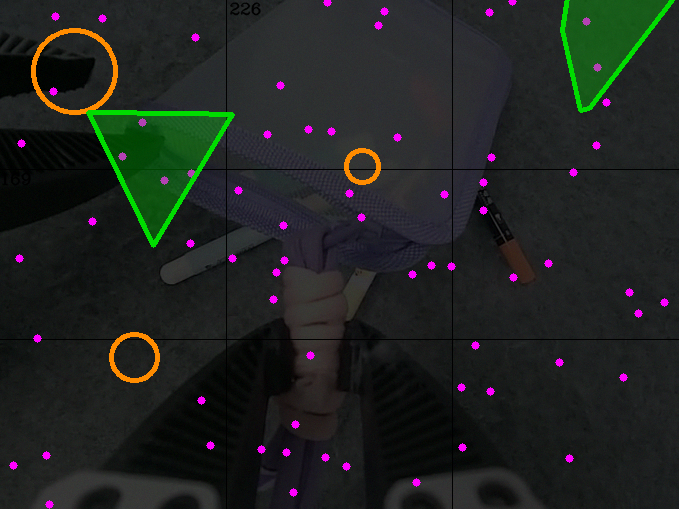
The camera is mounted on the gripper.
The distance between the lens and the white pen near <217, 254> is 24.3 cm.
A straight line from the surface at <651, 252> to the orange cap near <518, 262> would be 9.4 cm long.
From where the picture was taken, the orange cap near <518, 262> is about 27.1 cm away.
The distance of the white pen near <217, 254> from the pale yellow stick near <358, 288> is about 7.4 cm.
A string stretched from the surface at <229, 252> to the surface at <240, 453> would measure 16.9 cm.
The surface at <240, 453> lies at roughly 8.5 cm from the camera.
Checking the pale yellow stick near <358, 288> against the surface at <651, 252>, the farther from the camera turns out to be the surface at <651, 252>.
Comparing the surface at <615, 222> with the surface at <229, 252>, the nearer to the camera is the surface at <229, 252>.
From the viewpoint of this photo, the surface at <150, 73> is 27.5 cm away.
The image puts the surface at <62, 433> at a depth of 21.8 cm.
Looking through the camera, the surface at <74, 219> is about 24.5 cm away.
